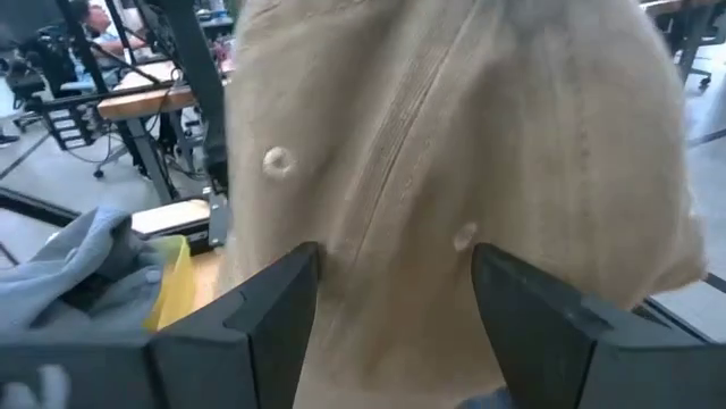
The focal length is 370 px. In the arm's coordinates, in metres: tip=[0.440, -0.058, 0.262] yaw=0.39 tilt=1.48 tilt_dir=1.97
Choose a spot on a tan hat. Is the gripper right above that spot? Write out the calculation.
Tan hat: at (449, 124)
Going straight down, the gripper lands at: (396, 265)
Error right in the picture ~ 0.018 m
Error up in the picture ~ 0.006 m
Picture right, in the arm's axes = (cos(yaw), sin(yaw)) = (cos(0.39), sin(0.39)) = (0.925, 0.380)
Picture up, in the arm's axes = (-sin(yaw), cos(yaw)) = (-0.380, 0.925)
Move = error right * picture right + error up * picture up = 0.018 * (0.925, 0.380) + 0.006 * (-0.380, 0.925) = (0.014, 0.012) m
Target = tip + move = (0.440, -0.058) + (0.014, 0.012) = (0.454, -0.046) m
Length of the move = sqrt(0.014**2 + 0.012**2) = 0.018 m
Lined up (within 0.02 m)? 0.018 < 0.02, so yes
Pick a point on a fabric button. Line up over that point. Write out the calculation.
Fabric button: at (278, 163)
Going straight down, the gripper lands at: (396, 265)
Error right in the picture ~ -0.031 m
Error up in the picture ~ 0.011 m
Picture right, in the arm's axes = (cos(yaw), sin(yaw)) = (cos(0.39), sin(0.39)) = (0.925, 0.380)
Picture up, in the arm's axes = (-sin(yaw), cos(yaw)) = (-0.380, 0.925)
Move = error right * picture right + error up * picture up = -0.031 * (0.925, 0.380) + 0.011 * (-0.380, 0.925) = (-0.033, -0.002) m
Target = tip + move = (0.440, -0.058) + (-0.033, -0.002) = (0.407, -0.060) m
Length of the move = sqrt((-0.033)**2 + (-0.002)**2) = 0.033 m
Lined up before moving (within 0.02 m)? 0.033 >= 0.02, so no
